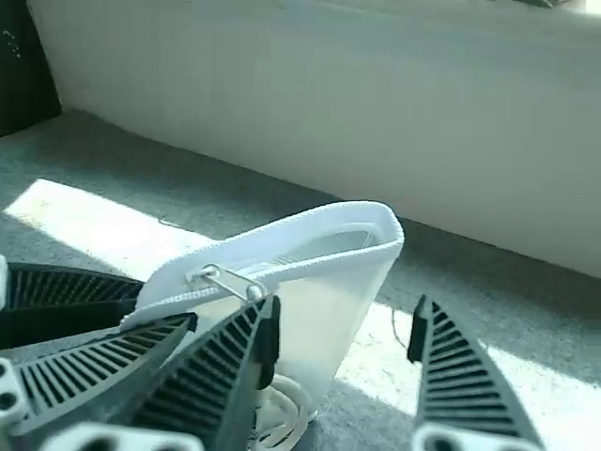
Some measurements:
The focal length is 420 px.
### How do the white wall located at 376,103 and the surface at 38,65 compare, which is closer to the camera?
white wall located at 376,103

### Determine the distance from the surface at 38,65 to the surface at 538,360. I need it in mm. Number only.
835

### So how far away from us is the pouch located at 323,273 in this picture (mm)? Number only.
189

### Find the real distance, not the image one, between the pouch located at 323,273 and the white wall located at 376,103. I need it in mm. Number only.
358

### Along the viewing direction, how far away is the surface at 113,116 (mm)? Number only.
704

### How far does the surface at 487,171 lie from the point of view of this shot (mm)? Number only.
489

